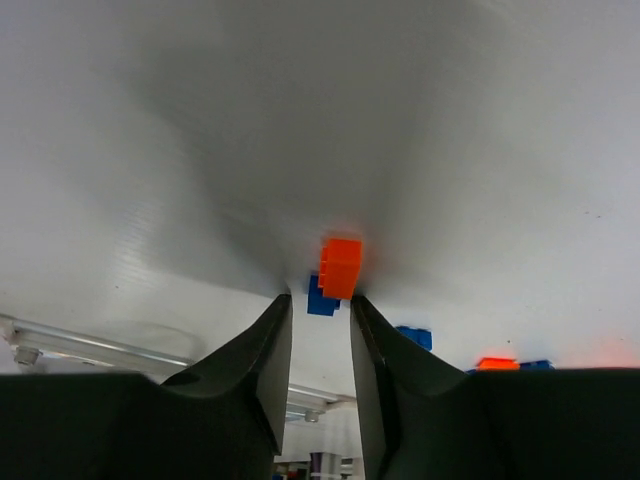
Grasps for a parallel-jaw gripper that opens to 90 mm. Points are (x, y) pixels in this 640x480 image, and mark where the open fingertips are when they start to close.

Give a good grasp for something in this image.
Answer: [[268, 262], [390, 291]]

